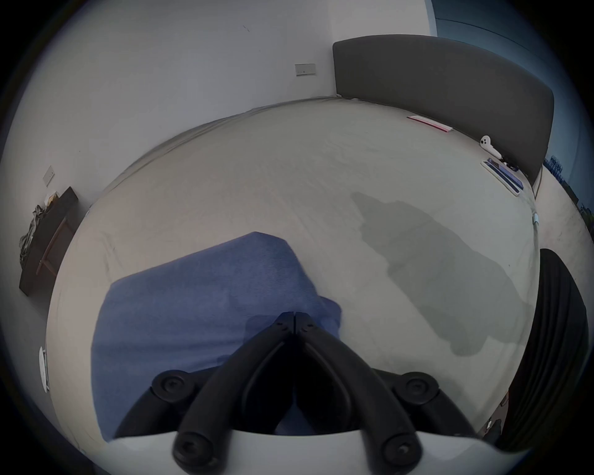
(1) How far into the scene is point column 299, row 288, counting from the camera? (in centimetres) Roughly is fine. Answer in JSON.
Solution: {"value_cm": 13}
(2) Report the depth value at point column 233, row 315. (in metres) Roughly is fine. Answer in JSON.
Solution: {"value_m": 0.13}
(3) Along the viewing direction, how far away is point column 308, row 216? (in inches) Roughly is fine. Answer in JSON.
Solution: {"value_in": 8}
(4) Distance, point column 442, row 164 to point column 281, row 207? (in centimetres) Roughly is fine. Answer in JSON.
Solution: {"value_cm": 37}
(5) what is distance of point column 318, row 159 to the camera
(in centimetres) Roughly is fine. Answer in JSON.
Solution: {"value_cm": 31}
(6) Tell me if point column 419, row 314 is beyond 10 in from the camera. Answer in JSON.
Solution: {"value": false}
